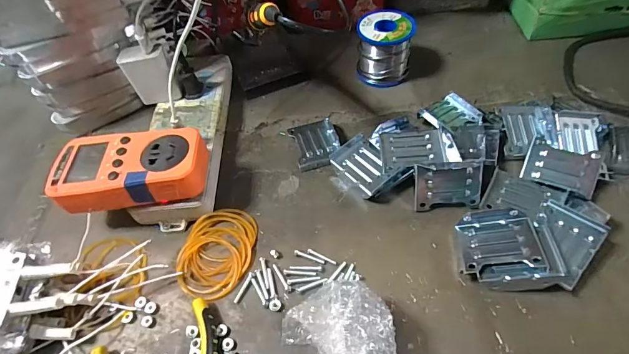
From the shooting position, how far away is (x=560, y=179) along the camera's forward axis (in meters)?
0.336

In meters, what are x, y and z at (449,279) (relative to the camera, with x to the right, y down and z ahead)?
(0.110, 0.084, 0.303)

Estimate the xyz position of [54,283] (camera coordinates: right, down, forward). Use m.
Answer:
(-0.211, 0.086, 0.301)

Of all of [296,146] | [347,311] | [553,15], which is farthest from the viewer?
[553,15]

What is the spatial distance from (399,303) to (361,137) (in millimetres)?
166

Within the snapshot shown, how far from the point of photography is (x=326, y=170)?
1.249 feet

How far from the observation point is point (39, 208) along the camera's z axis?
376mm

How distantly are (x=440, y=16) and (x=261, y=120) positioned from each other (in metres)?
0.303

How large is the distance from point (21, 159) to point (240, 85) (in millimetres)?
261

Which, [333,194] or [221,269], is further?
[333,194]

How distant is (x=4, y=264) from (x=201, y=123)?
0.202 m

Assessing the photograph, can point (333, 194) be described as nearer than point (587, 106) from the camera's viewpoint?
Yes

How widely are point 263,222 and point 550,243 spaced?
0.241 meters

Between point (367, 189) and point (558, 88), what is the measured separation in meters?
0.263

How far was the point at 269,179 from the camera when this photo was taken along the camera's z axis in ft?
1.243

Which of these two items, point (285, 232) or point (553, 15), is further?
point (553, 15)

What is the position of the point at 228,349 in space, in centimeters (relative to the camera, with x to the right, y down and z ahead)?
(-6.5, 13.0, 27.9)

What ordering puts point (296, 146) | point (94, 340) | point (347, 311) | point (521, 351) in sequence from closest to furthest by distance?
point (347, 311) < point (521, 351) < point (94, 340) < point (296, 146)

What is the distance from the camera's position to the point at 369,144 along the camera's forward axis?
0.373 meters

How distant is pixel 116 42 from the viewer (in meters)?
0.404

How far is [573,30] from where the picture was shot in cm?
45.9

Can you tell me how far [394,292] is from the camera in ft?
0.982

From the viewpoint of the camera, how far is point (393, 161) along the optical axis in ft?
1.141
